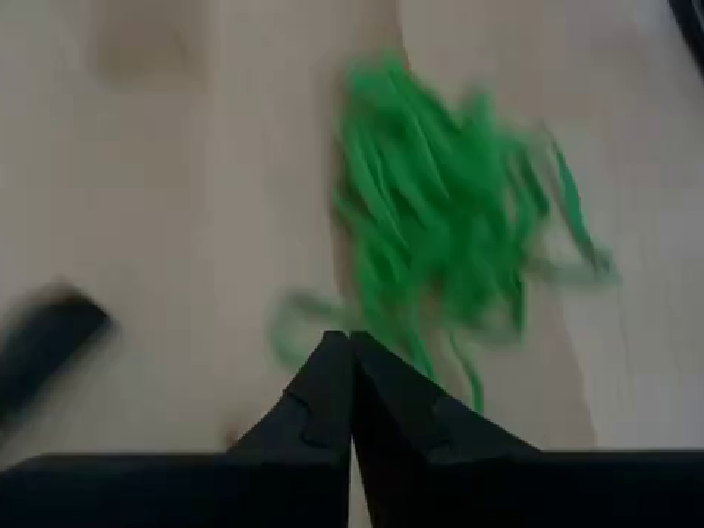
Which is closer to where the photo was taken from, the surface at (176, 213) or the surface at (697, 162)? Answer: the surface at (176, 213)
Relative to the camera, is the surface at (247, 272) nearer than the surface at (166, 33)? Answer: yes
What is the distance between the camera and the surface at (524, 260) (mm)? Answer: 185mm
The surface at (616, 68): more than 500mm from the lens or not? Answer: no
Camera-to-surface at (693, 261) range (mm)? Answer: 211mm
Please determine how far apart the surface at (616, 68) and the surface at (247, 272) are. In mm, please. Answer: 212mm
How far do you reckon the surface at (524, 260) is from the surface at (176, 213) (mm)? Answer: 128mm
